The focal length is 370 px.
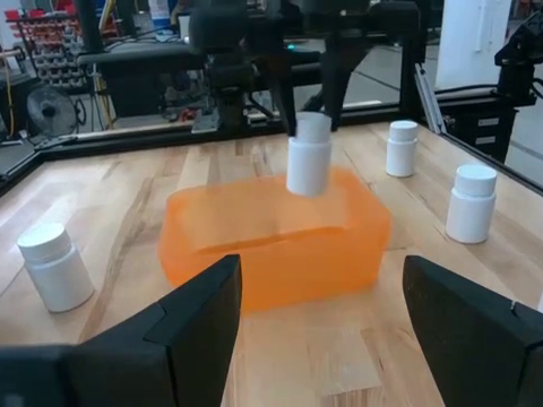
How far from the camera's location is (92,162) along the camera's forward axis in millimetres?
700

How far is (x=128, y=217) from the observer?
0.492 meters

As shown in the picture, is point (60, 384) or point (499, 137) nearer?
point (60, 384)

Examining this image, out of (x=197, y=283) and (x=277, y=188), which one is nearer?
(x=197, y=283)

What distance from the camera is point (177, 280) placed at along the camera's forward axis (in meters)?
0.297

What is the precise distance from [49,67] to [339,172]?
3.992m

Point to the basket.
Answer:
(274, 237)

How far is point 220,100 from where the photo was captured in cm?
71.4

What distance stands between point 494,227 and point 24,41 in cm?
416.9

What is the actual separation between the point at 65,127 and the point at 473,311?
3.837 m

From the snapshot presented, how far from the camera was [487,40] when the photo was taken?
2.951 m

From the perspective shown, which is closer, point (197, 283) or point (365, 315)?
point (197, 283)

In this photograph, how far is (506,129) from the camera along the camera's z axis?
0.993 metres

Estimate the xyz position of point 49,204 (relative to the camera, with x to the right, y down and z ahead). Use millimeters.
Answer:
(-328, 1, 556)

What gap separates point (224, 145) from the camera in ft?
2.370

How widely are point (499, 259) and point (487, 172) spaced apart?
0.086 m

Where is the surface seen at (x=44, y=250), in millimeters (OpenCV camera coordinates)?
(-184, 38, 305)

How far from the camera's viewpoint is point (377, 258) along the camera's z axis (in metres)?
0.317
